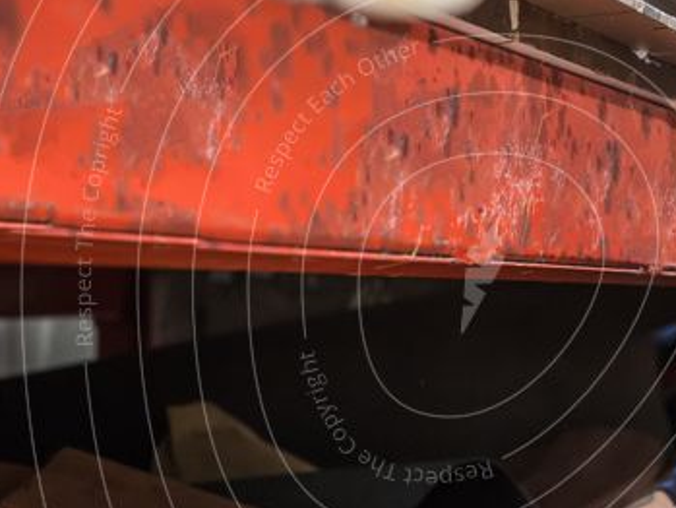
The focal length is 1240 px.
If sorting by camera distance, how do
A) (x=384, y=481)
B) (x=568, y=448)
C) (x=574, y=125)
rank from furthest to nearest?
(x=568, y=448) → (x=384, y=481) → (x=574, y=125)

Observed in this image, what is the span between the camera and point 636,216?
54 centimetres

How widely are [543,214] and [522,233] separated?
1 cm

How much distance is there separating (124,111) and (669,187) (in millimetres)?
305

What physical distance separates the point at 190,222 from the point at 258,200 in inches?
1.0

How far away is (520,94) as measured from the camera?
465mm

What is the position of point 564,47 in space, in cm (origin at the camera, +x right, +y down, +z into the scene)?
(9, -8, 48)

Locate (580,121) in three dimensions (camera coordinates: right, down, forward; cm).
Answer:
(10, -5, 50)

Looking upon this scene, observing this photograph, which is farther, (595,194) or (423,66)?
(595,194)

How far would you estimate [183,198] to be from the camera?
0.36 metres

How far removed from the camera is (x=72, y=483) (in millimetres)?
658

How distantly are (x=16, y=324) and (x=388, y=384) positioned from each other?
0.45 metres

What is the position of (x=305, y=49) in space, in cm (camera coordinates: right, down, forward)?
(-1, -6, 39)

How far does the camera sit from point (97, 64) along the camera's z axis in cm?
33

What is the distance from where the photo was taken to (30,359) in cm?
122

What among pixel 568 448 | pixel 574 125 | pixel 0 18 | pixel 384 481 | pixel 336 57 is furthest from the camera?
pixel 568 448

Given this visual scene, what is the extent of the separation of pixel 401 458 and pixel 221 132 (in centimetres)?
42

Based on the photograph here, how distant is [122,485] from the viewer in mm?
656

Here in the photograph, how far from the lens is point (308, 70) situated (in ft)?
1.29

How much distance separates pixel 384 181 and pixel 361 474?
0.31 m

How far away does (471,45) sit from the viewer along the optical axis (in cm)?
44

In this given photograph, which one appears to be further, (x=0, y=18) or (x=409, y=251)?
(x=409, y=251)

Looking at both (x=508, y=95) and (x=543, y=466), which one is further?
(x=543, y=466)
